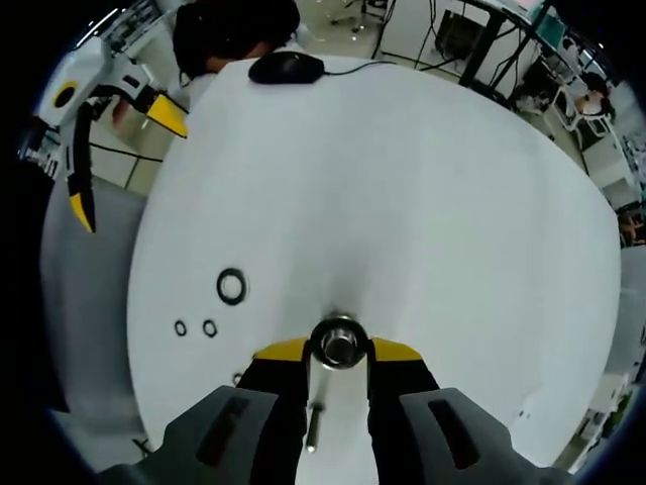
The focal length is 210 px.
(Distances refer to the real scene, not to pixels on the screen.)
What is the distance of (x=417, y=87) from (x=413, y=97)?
2.9 cm

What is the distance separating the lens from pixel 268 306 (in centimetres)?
18.0

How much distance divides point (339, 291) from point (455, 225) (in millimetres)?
130

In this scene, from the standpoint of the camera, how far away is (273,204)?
195 millimetres

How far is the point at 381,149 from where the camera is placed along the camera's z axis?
0.659 ft

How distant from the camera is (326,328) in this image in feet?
0.407

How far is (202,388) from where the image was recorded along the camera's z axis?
0.546 feet

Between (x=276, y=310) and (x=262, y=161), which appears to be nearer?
(x=276, y=310)

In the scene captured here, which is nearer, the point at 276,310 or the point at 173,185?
the point at 276,310

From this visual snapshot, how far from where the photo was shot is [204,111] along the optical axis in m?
0.224

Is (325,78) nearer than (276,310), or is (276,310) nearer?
(276,310)

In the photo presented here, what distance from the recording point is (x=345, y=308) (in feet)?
0.583

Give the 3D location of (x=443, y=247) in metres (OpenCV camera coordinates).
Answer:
(0.106, 0.000, 0.183)

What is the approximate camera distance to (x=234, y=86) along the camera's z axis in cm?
22.9

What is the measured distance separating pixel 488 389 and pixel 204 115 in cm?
50.5

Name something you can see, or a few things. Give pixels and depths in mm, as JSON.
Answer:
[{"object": "large washer", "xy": [231, 286], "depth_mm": 184}]

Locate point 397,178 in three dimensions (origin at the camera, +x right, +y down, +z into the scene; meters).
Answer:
(0.065, -0.067, 0.195)

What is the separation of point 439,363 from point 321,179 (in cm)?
21.1
